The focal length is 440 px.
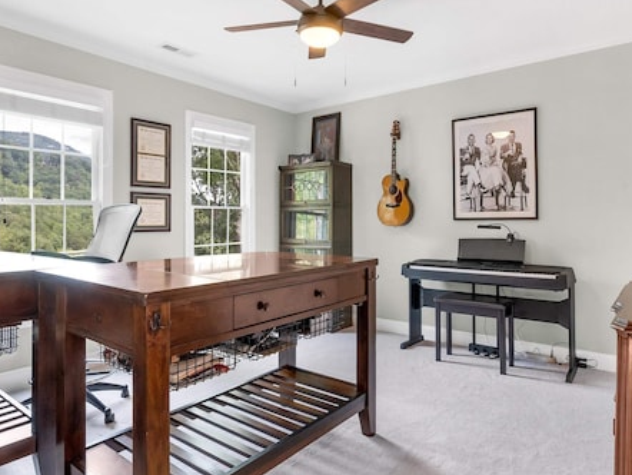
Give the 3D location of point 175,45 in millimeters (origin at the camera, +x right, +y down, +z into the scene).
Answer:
(-1146, -1566, 3526)

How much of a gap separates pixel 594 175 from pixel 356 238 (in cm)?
229

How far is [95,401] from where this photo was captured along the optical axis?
8.44 ft

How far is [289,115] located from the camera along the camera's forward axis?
17.5ft

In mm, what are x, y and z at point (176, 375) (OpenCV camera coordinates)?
(-529, 520, 1678)

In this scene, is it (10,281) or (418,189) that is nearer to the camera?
(10,281)

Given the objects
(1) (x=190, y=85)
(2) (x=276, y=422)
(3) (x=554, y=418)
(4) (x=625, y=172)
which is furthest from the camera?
(1) (x=190, y=85)

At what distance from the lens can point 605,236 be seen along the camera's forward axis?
139 inches

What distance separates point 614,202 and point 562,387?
1494mm

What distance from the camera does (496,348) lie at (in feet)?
12.8

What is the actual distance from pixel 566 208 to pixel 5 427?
3989 mm

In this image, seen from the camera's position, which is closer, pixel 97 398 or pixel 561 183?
pixel 97 398

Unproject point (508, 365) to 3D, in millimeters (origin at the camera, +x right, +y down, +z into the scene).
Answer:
(1551, 1028, 3620)

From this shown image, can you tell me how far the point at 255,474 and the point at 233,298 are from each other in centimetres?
69

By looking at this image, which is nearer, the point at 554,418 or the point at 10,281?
the point at 10,281

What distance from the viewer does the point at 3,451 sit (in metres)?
1.72

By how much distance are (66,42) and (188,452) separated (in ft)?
10.3

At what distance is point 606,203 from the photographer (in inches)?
139

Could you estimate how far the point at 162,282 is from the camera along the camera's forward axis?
4.61 feet

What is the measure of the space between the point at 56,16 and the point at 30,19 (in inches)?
8.0

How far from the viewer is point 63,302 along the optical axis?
62.4 inches

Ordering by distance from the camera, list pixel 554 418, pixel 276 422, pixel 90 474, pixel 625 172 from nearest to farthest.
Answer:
pixel 90 474
pixel 276 422
pixel 554 418
pixel 625 172

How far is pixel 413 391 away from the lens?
3039mm
